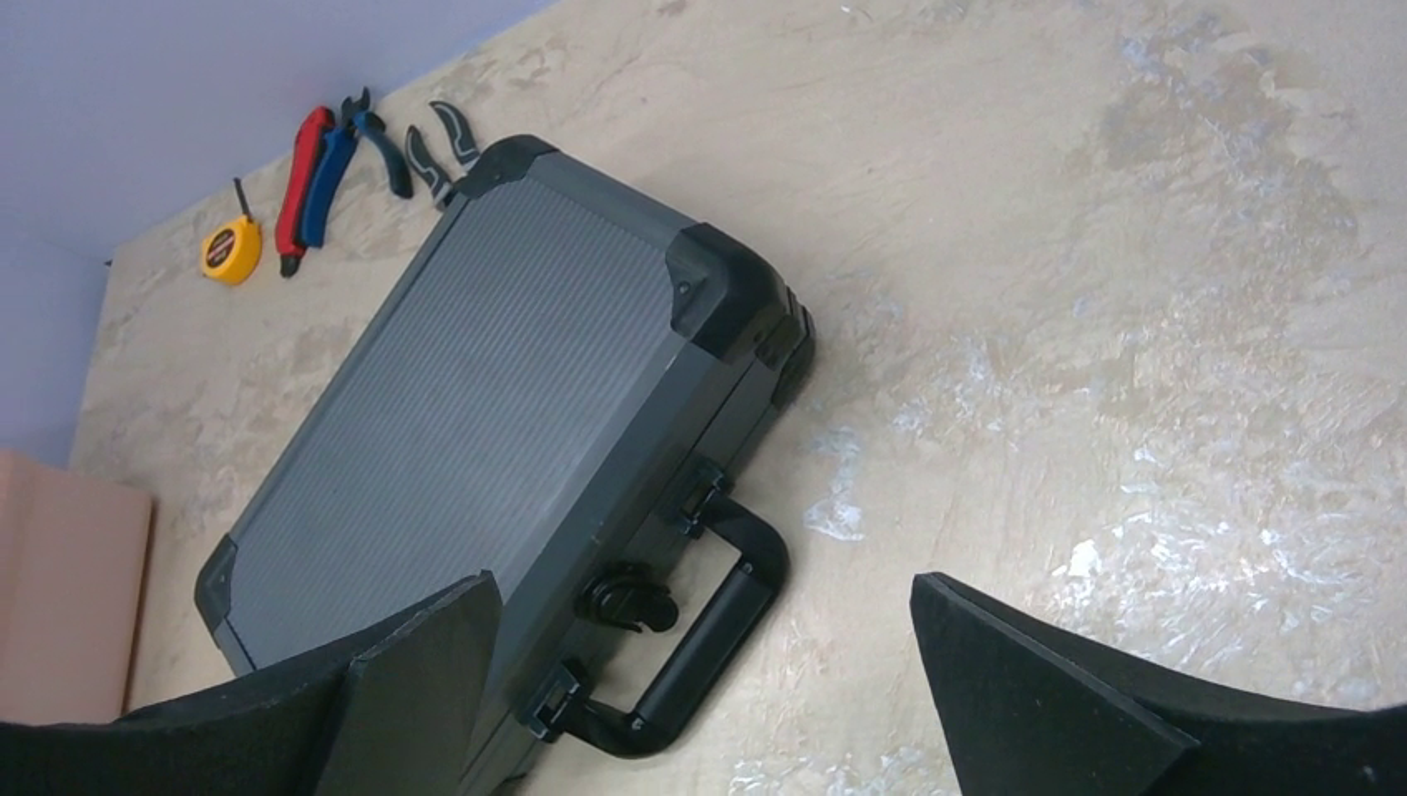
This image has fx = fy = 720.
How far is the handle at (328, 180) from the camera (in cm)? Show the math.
Real size ≈ 10.9 cm
Edges: (311, 245), (343, 128)
Size in the image = √((343 - 311)² + (245 - 128)²) = 121 px
Distance from the camera = focal length · real size / size in the image = 720 · 10.9 / 121 = 64.9 cm
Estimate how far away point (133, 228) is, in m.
0.771
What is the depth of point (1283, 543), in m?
0.283
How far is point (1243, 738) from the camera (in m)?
0.057
